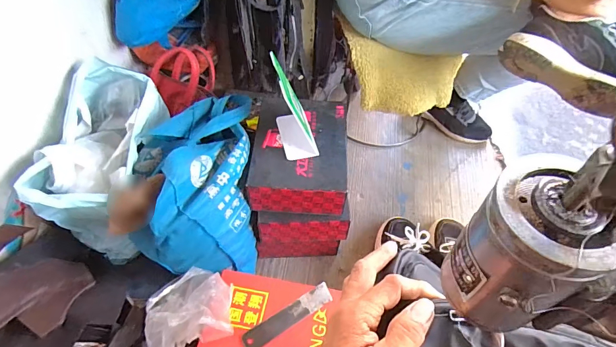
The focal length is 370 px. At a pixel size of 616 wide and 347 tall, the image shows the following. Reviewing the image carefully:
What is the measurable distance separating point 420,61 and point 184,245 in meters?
0.557

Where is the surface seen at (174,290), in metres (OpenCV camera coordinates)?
(-0.209, 0.183, 0.580)

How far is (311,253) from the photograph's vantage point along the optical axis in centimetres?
75.9

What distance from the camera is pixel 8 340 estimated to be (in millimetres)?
467

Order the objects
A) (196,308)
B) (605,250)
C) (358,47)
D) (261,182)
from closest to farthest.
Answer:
1. (605,250)
2. (196,308)
3. (261,182)
4. (358,47)

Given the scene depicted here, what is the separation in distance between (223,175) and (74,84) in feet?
0.999

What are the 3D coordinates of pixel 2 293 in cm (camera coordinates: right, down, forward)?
(-40.1, 15.8, 48.9)

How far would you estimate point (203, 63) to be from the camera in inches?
31.61

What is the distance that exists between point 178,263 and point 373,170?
0.511 m

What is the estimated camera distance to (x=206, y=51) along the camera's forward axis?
2.548 feet

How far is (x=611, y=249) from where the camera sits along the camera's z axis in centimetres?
14.7

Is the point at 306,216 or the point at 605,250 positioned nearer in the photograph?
the point at 605,250

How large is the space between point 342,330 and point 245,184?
374 millimetres

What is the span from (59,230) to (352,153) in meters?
0.614

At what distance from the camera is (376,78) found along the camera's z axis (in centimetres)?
76.0

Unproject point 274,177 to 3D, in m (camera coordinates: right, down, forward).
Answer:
(-0.055, 0.007, 0.608)

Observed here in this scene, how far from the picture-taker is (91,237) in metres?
0.643

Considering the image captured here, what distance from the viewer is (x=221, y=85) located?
35.65 inches

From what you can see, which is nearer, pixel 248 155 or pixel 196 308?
pixel 196 308

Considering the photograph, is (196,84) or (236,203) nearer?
(236,203)

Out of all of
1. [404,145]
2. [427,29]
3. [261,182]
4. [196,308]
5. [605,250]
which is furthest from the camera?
[404,145]

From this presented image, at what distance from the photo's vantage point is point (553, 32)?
1.842 ft

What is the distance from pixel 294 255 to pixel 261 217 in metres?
0.146
